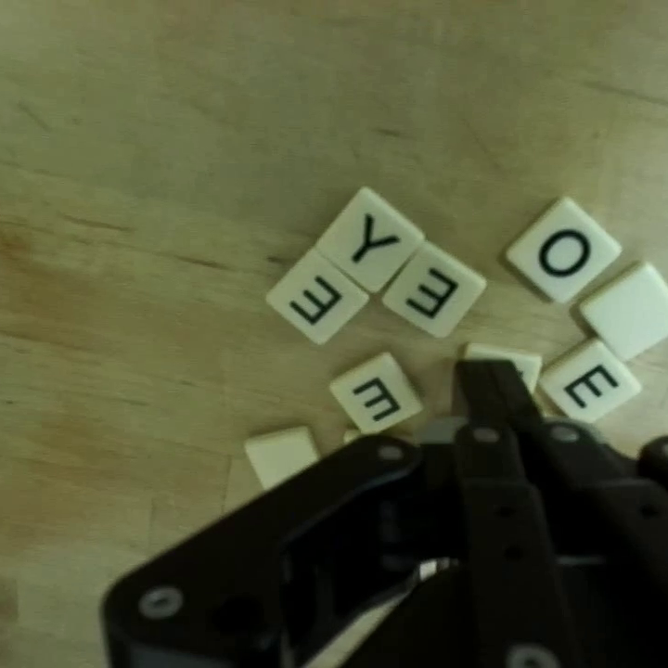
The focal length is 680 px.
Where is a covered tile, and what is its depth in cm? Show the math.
Position in the image: (523, 358)
Endpoints: (472, 342), (539, 375)
Size in the image = √((539 − 472)² + (375 − 342)²) = 75 px
Real size ≈ 2.0 cm
Distance from the camera = focal length × real size / size in the image = 680 × 2.0 / 75 = 18.1 cm
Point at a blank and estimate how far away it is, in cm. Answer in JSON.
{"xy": [635, 312], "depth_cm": 16.2}
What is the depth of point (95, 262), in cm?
17.0
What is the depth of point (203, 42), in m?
0.145
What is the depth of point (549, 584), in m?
0.080
